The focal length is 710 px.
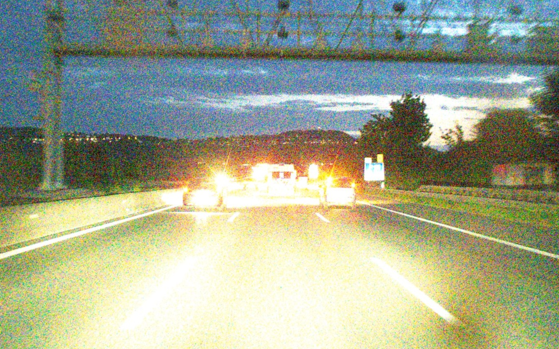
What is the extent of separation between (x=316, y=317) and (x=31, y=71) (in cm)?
1712

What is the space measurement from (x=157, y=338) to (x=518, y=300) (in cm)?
493

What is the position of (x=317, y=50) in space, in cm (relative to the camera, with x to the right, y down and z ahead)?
(122, -375, 2249)

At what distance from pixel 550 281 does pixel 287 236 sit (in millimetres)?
8774

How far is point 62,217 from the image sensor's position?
1921 cm

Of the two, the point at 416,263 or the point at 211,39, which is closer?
the point at 416,263

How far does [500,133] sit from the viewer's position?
151 feet

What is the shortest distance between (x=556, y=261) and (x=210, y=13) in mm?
13179

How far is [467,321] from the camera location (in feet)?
25.5

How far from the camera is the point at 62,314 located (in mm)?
7786

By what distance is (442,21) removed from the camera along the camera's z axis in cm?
2306

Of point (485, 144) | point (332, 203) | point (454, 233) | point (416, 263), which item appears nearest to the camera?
point (416, 263)

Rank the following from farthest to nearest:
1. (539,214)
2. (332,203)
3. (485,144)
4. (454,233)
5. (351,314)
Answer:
(485,144)
(332,203)
(539,214)
(454,233)
(351,314)

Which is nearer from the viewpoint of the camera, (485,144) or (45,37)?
(45,37)

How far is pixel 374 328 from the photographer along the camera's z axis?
291 inches

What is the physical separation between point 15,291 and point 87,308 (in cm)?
174

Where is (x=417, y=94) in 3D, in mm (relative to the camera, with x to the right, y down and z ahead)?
(15517, -8600, 79586)

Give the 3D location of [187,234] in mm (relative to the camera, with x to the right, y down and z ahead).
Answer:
(-2476, 1523, 18998)

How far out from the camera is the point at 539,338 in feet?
22.9

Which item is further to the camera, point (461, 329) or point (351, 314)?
point (351, 314)

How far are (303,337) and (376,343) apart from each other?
0.72m

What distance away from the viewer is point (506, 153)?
148ft

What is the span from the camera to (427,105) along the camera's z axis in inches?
3147
